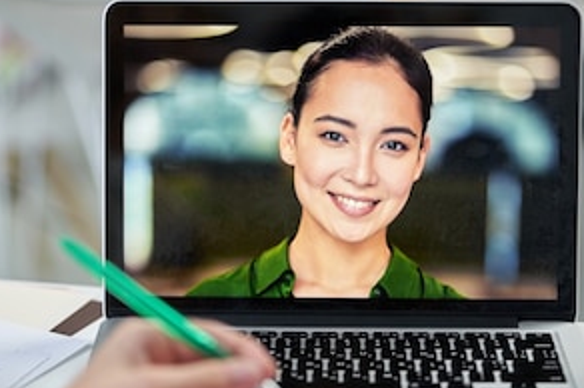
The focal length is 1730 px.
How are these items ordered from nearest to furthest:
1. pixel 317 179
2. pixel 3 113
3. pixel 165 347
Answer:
pixel 165 347 → pixel 317 179 → pixel 3 113

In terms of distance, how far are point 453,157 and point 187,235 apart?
20 centimetres

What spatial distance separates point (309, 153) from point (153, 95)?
127 millimetres

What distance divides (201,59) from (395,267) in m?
0.21

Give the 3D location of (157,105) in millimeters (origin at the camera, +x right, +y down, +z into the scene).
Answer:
(-101, -66, 1285)

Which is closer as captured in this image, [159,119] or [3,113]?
[159,119]

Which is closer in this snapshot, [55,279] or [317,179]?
[317,179]

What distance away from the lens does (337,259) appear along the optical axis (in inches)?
50.0

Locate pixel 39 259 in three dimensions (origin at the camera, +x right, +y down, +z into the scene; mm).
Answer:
(-516, 133, 3517)

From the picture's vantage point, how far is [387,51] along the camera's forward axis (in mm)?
1271

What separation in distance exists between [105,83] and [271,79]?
0.40ft

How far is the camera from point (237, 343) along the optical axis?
1045mm

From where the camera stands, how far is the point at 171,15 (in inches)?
50.6

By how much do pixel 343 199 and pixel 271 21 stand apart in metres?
0.14

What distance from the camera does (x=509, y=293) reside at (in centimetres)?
128

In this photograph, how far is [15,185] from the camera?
11.7ft

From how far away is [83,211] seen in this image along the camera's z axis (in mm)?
3649

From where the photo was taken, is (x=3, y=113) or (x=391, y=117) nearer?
(x=391, y=117)

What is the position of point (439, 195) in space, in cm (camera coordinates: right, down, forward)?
(11, 0, 126)

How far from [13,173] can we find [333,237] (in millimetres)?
2438

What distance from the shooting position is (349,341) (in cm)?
124

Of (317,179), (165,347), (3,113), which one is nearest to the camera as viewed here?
(165,347)

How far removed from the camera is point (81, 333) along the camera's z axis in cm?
131
